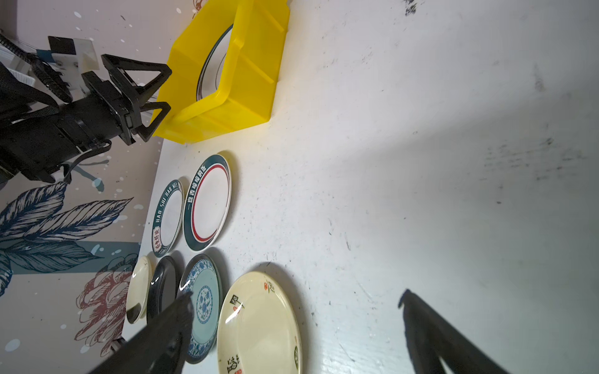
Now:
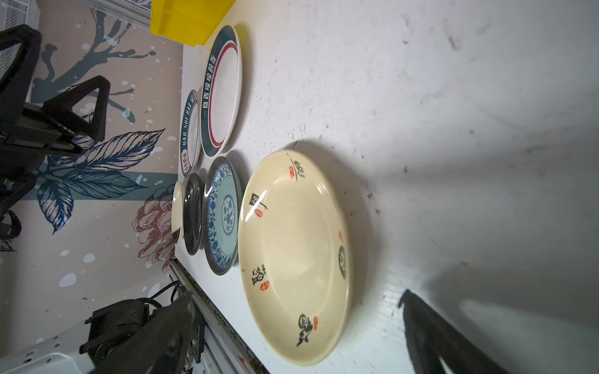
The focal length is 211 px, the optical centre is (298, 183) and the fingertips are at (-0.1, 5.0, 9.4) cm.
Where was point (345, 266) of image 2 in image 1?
[298, 360]
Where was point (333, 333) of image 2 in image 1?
out of view
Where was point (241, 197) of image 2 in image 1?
[223, 296]
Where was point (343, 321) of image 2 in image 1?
out of view
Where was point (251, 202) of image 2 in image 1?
[232, 301]
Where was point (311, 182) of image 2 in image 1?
[278, 297]
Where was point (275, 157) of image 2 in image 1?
[255, 275]
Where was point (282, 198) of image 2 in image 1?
[257, 302]
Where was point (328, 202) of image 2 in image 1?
[289, 316]
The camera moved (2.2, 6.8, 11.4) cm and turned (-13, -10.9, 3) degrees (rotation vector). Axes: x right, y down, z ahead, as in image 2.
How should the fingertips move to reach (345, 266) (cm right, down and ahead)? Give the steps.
Match in image 1: (298, 360)
Lens distortion: small, but non-square pixels can throw off triangulation
Estimated depth ≈ 12.1 cm
Right of the camera ≈ 2.7 cm
Down from the camera ≈ 4.4 cm
From the fingertips = (right, down, depth) − fingertips = (2.7, 4.4, 12.1) − (-0.1, 5.0, 9.4) = (2.8, -0.6, 2.7) cm
Between the fingers? no
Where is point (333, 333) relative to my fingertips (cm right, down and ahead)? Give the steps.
Match in image 1: out of view, so can't triangulate
Estimated depth ≈ 12.3 cm
Right of the camera ≈ 2.1 cm
Down from the camera ≈ 8.2 cm
From the fingertips = (right, down, depth) − fingertips = (2.1, 8.2, 12.3) − (-0.1, 5.0, 9.4) = (2.2, 3.2, 2.9) cm
Between the fingers? no
